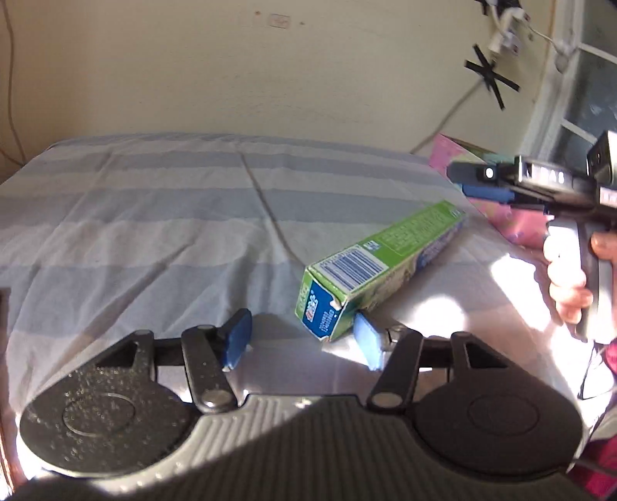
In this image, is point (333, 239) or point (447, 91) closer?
point (333, 239)

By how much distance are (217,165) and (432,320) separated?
11.17 inches

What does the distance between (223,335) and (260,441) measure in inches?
2.56

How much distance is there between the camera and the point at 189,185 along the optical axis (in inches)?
10.82

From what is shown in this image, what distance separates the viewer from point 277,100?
0.447 m

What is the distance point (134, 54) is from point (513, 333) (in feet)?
1.963

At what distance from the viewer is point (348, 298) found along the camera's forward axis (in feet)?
0.421

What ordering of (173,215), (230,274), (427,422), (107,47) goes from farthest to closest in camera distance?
(107,47), (173,215), (230,274), (427,422)

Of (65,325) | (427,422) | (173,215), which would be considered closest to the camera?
(427,422)

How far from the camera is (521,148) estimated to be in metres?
0.626

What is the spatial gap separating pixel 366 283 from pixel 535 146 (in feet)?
2.789

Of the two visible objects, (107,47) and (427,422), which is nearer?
(427,422)

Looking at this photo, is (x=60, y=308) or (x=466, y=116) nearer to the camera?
(x=60, y=308)

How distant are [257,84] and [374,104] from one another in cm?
22.3

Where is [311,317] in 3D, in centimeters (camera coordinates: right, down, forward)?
(0.6, 3.6, 15.0)

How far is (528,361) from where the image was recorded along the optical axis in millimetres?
159

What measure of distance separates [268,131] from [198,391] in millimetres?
484

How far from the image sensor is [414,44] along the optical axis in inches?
16.46

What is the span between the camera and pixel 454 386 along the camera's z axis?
0.204ft

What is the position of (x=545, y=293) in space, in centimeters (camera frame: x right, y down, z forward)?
(27.3, 4.9, 23.4)

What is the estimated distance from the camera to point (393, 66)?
17.48 inches

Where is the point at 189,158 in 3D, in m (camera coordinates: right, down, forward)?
(-0.141, -0.115, 0.333)

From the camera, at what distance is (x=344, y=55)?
417mm
